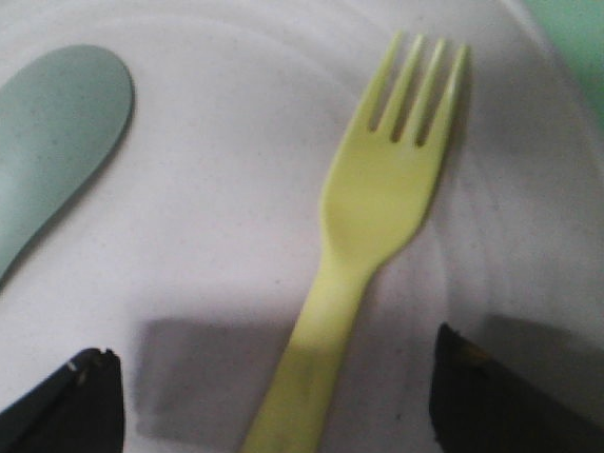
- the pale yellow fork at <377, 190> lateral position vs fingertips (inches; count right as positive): +1
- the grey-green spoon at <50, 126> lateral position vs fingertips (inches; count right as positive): -2
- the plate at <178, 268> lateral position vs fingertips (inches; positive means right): -1
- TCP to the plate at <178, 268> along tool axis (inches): 1
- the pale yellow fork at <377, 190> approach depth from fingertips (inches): 1
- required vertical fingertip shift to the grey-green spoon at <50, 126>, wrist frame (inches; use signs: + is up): +2
